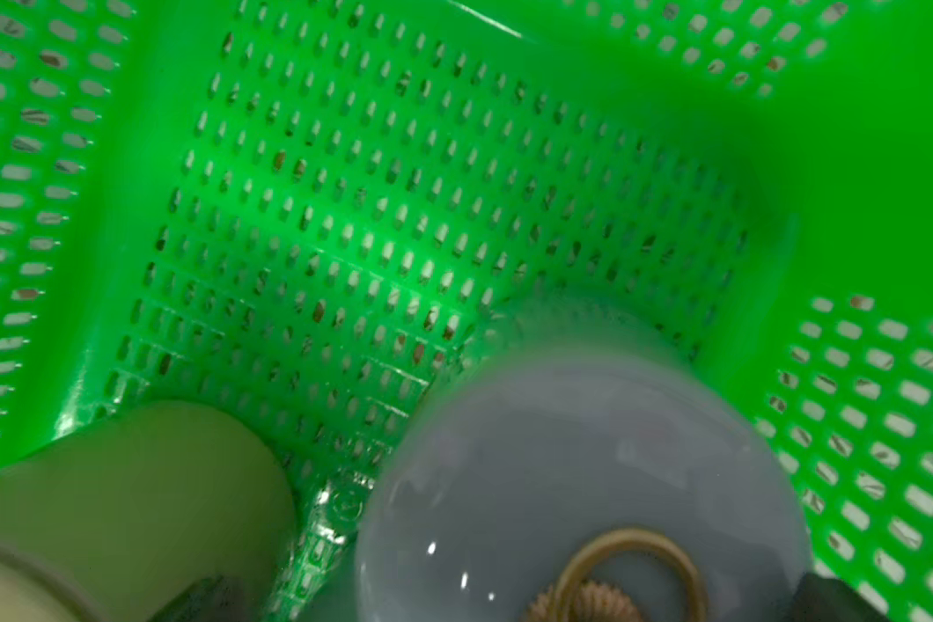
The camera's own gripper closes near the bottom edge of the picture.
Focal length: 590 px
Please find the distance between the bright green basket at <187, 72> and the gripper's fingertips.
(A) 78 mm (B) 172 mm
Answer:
B
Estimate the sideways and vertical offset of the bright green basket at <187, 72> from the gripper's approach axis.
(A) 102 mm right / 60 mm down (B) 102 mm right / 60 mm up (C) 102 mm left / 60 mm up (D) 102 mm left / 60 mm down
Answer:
C
